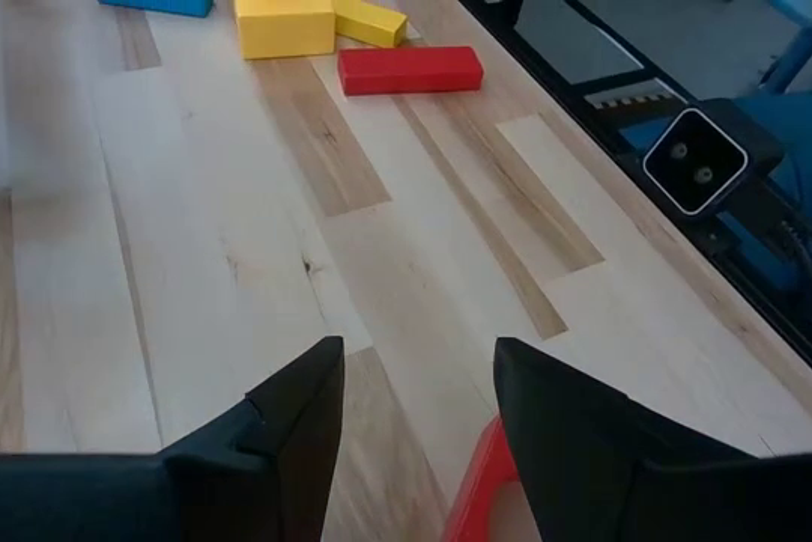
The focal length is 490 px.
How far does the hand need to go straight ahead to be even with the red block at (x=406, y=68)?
Around 0.232m
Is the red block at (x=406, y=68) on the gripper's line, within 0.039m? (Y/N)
N
